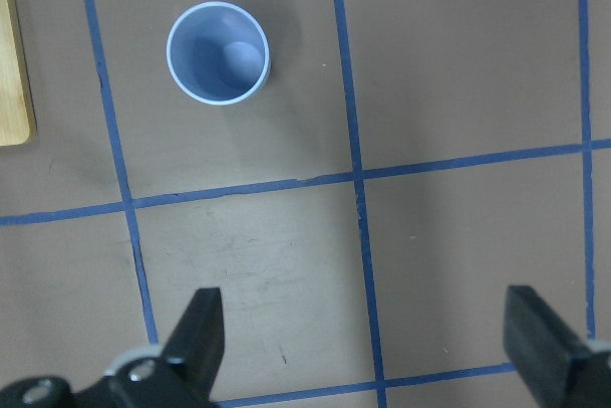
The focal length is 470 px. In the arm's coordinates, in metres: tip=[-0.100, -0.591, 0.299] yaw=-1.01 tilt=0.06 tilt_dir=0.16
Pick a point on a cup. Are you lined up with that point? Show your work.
Cup: at (217, 44)
Going straight down, the gripper lands at: (340, 171)
Error right in the picture ~ -0.115 m
Error up in the picture ~ 0.125 m
Picture right, in the arm's axes = (cos(yaw), sin(yaw)) = (cos(-1.01), sin(-1.01)) = (0.532, -0.847)
Picture up, in the arm's axes = (-sin(yaw), cos(yaw)) = (0.847, 0.532)
Move = error right * picture right + error up * picture up = -0.115 * (0.532, -0.847) + 0.125 * (0.847, 0.532) = (0.045, 0.164) m
New position = tip + move = (-0.100, -0.591) + (0.045, 0.164) = (-0.055, -0.427) m
Distance to move = sqrt(0.045**2 + 0.164**2) = 0.170 m
Lined up (within 0.02 m)? 0.170 >= 0.02, so no
